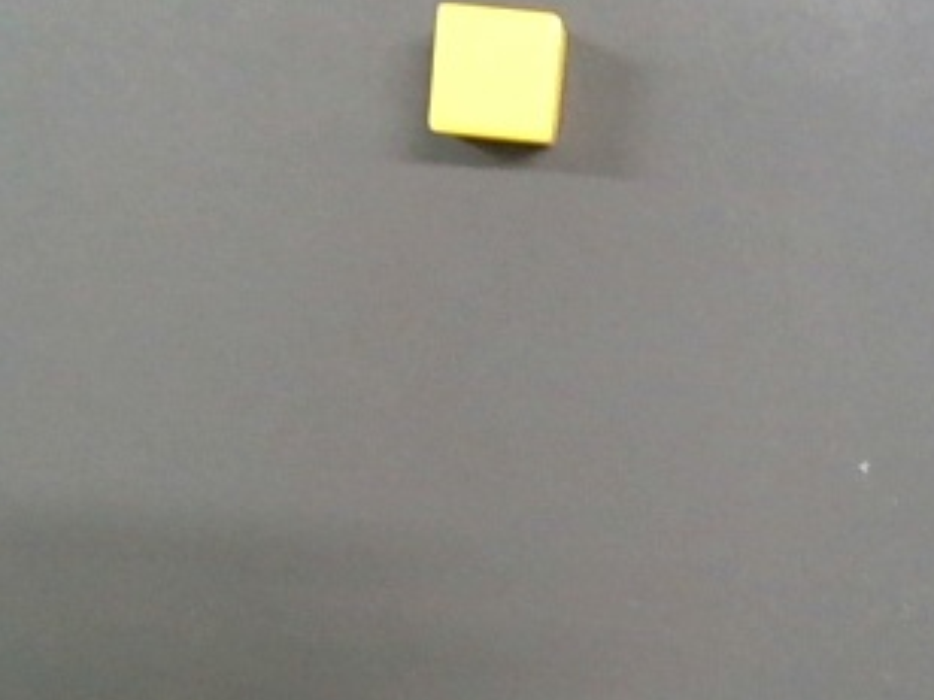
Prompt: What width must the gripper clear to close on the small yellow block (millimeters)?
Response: roughly 51 millimeters

